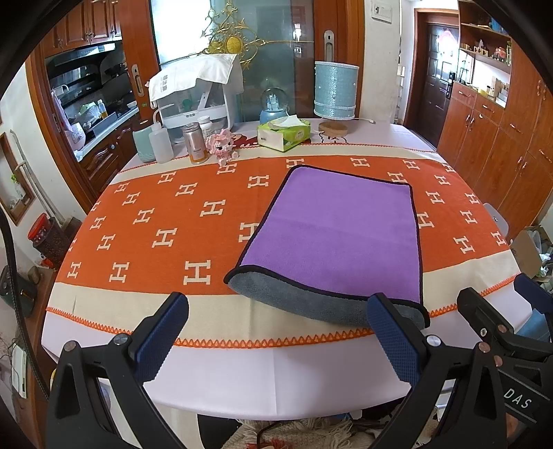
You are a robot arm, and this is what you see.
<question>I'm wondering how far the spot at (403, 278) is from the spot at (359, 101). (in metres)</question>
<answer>They're about 0.74 m apart.</answer>
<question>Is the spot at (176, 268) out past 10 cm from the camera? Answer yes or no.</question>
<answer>yes</answer>
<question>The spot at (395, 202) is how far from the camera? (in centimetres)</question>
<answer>The depth is 39 cm.</answer>
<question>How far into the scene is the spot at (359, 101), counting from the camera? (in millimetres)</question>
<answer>I'd estimate 690 mm.</answer>
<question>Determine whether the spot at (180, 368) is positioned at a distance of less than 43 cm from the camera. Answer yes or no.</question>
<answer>yes</answer>
